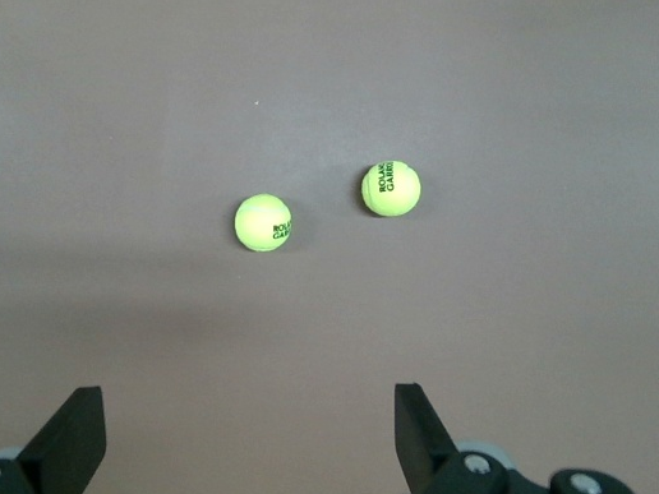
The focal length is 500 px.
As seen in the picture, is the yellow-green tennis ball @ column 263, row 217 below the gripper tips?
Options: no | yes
no
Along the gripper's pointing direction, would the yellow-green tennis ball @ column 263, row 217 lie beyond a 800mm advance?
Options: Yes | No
No
